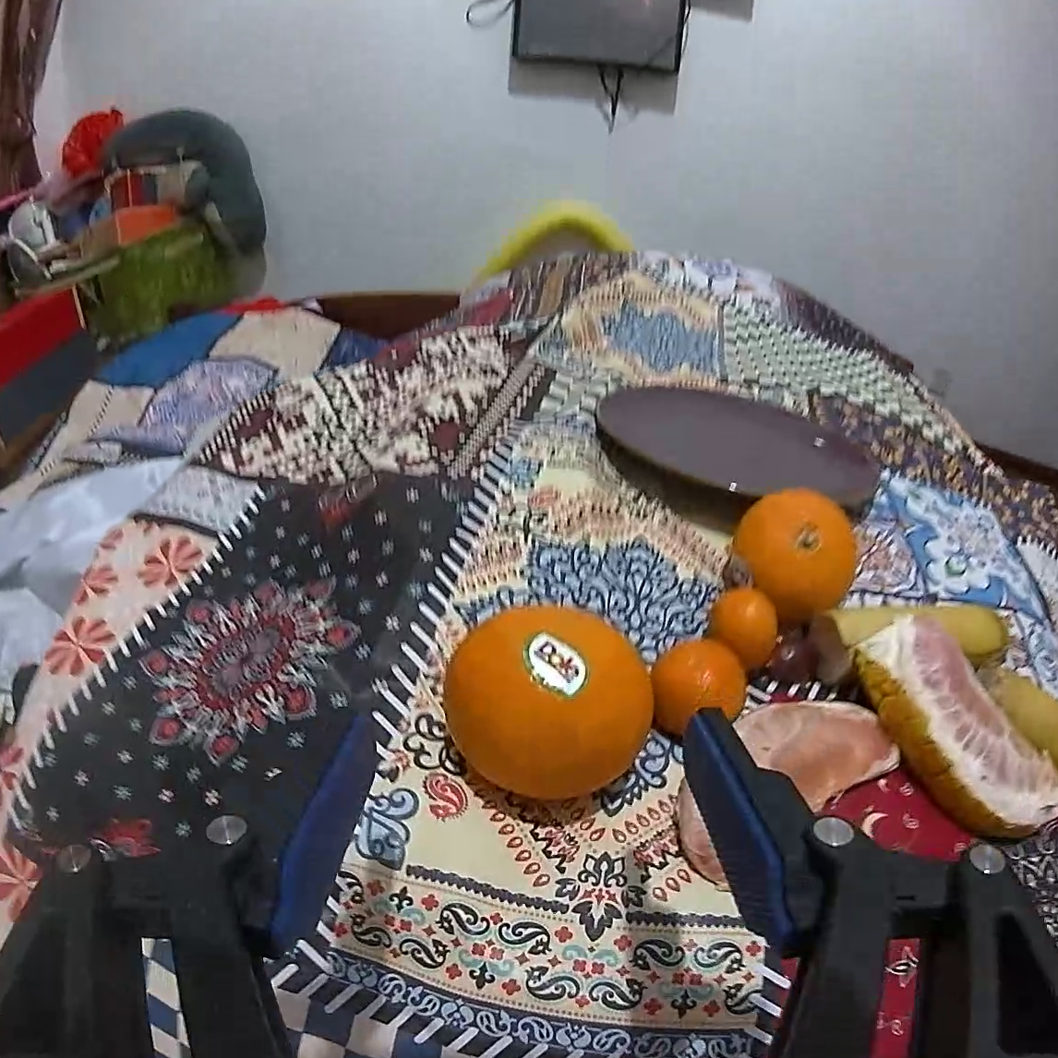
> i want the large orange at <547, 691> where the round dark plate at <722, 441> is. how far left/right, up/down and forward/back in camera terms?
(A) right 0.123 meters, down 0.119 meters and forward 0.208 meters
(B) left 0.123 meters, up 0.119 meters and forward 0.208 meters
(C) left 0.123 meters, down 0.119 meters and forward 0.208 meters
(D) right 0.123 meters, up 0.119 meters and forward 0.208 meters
(D) right 0.123 meters, up 0.119 meters and forward 0.208 meters
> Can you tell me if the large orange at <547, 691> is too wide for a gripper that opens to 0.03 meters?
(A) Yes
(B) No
(A) Yes
